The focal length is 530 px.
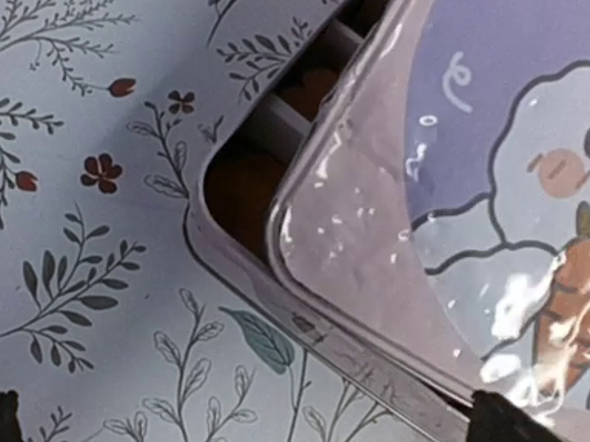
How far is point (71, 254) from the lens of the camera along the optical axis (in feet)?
0.619

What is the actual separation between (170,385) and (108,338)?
0.096 ft

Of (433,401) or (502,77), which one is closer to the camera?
(502,77)

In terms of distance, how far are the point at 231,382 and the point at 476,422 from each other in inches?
4.55

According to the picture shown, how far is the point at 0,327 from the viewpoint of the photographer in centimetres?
17.5

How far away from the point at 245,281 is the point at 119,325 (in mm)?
52

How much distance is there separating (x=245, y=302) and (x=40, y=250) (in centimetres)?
8.2

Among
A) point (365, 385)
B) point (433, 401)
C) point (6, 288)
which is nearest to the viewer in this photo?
point (433, 401)

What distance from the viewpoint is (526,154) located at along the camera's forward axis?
0.416 ft

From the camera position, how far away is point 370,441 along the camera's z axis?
202 millimetres

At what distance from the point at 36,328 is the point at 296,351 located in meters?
0.100

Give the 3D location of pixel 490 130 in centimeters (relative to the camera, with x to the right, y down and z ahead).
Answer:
(4.9, -2.2, 12.5)

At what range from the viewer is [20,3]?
0.670 feet

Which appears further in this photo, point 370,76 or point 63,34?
point 63,34

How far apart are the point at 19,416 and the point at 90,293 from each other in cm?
5.6

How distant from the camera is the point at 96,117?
0.665 feet

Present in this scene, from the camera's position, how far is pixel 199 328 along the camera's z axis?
0.195 m

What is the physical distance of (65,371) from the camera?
0.178 m

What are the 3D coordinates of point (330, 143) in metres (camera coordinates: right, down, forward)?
(0.008, -0.018, 0.121)

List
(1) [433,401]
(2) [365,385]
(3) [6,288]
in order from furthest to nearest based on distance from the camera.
(2) [365,385]
(3) [6,288]
(1) [433,401]

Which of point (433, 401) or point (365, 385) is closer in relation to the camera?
point (433, 401)

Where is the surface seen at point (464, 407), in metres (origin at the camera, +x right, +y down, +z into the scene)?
(0.052, 0.058, 0.150)

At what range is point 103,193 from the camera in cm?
19.7
